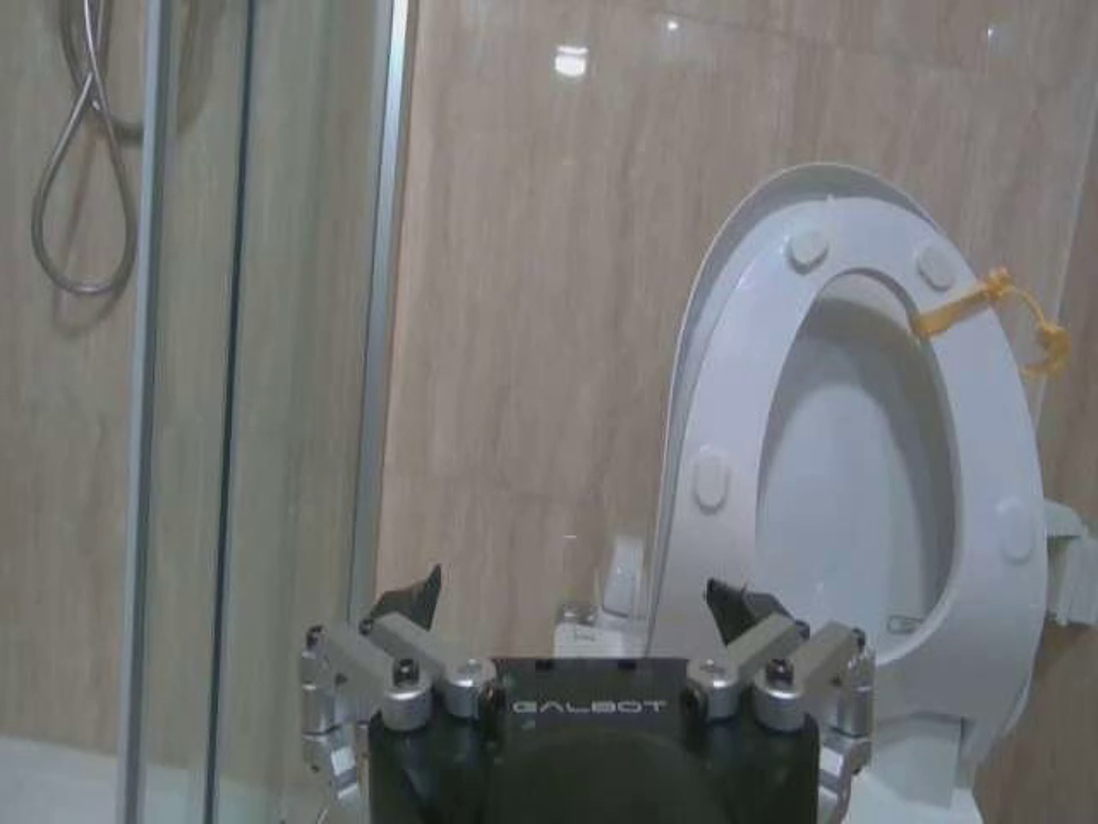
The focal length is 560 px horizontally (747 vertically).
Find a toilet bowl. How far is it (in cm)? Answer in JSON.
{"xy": [851, 472], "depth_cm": 64.0}
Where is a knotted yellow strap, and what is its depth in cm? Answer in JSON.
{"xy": [929, 325], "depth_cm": 56.3}
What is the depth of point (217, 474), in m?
0.448
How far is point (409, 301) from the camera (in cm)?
86.9
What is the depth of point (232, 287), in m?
0.460
